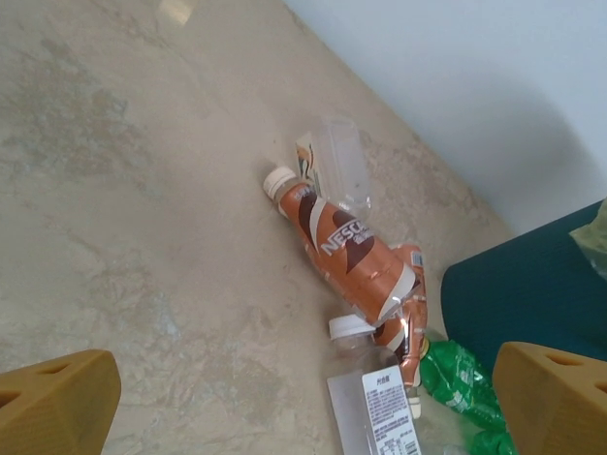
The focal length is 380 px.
point-to-point distance point (263, 171)–point (63, 278) (millimetres) ... 205
point-to-point distance point (79, 132)–point (342, 173) (millimetres) ... 222
point-to-point distance point (253, 317)–point (163, 233) (millimetres) ... 97
camera range to point (79, 132) (millimetres) ... 270
point (253, 317) z distance from camera (millimetres) ... 307
point (63, 278) range from camera (millimetres) ... 228
